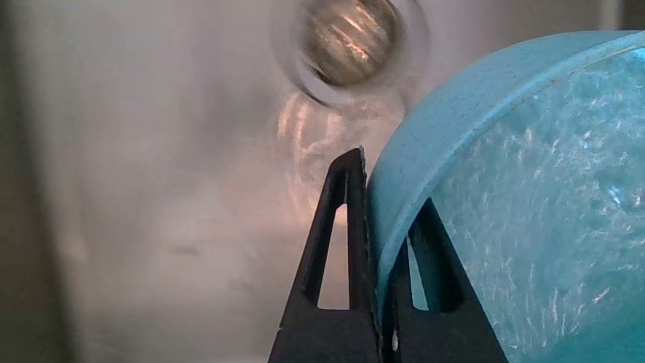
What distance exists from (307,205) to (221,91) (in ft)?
0.349

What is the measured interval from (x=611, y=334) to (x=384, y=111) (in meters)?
0.250

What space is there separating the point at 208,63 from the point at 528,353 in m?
0.268

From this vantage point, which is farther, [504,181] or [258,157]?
[258,157]

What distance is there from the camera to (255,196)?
0.356 meters

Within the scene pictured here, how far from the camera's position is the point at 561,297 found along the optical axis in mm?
152

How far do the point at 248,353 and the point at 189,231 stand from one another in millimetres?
110

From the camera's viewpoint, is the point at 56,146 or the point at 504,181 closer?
the point at 504,181

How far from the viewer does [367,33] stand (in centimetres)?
35.6

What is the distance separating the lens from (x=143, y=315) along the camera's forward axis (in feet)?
1.139

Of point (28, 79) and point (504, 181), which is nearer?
point (504, 181)

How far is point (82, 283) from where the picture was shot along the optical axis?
0.332 m

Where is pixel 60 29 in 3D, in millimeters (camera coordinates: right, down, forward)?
(-166, -96, 298)

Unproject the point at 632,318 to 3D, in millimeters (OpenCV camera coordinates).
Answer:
(98, 43, 148)

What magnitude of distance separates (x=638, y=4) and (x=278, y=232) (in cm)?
31.5

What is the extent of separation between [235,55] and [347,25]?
0.085 m

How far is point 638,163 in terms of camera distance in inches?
5.59

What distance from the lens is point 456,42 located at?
0.375 m

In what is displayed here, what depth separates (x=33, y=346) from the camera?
0.302 m

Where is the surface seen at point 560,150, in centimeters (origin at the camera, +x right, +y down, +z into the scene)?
(7.2, -0.9, 14.2)

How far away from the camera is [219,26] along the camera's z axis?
324 mm
